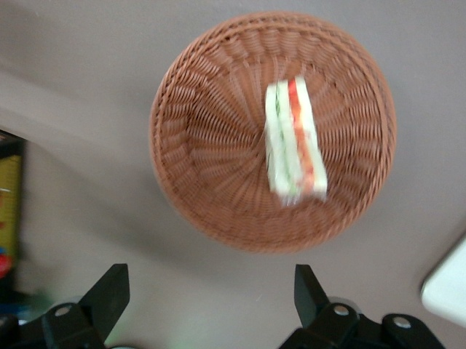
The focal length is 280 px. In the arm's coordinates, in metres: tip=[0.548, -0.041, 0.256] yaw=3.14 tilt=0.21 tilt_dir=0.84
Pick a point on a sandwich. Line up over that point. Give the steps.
Sandwich: at (295, 138)
Spot straight below the gripper: (250, 160)
Gap right in the image: about 0.055 m
Gap up in the image: about 0.046 m
Image right, in the arm's axes = (cos(yaw), sin(yaw)) = (cos(3.14), sin(3.14)) = (-1.000, 0.002)
Image up, in the arm's axes = (-sin(yaw), cos(yaw)) = (-0.002, -1.000)
Move = gap right * image right + gap up * image up = 0.055 * (-1.000, 0.002) + 0.046 * (-0.002, -1.000) = (-0.055, -0.046) m
Goal = tip + move = (0.548, -0.041) + (-0.055, -0.046) = (0.493, -0.087) m
Distance to move = sqrt((-0.055)^2 + (-0.046)^2) = 0.072 m
Lined up already (within 0.02 m)? 0.072 >= 0.02, so no
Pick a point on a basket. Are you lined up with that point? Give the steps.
Basket: at (204, 145)
Spot straight below the gripper: (250, 160)
Gap right in the image: about -0.064 m
Gap up in the image: about 0.020 m
Image right, in the arm's axes = (cos(yaw), sin(yaw)) = (cos(3.14), sin(3.14)) = (-1.000, 0.002)
Image up, in the arm's axes = (-sin(yaw), cos(yaw)) = (-0.002, -1.000)
Move = gap right * image right + gap up * image up = -0.064 * (-1.000, 0.002) + 0.020 * (-0.002, -1.000) = (0.064, -0.020) m
Goal = tip + move = (0.548, -0.041) + (0.064, -0.020) = (0.612, -0.061) m
Distance to move = sqrt(0.064^2 + (-0.020)^2) = 0.067 m
Lined up (within 0.02 m)? 0.067 >= 0.02, so no
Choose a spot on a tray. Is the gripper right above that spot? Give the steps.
Tray: at (448, 290)
Spot straight below the gripper: (250, 160)
Gap right in the image: about 0.305 m
Gap up in the image: about -0.204 m
Image right, in the arm's axes = (cos(yaw), sin(yaw)) = (cos(3.14), sin(3.14)) = (-1.000, 0.002)
Image up, in the arm's axes = (-sin(yaw), cos(yaw)) = (-0.002, -1.000)
Move = gap right * image right + gap up * image up = 0.305 * (-1.000, 0.002) + (-0.204) * (-0.002, -1.000) = (-0.305, 0.205) m
Goal = tip + move = (0.548, -0.041) + (-0.305, 0.205) = (0.243, 0.164) m
Distance to move = sqrt((-0.305)^2 + 0.205^2) = 0.367 m
Lined up (within 0.02 m)? 0.367 >= 0.02, so no
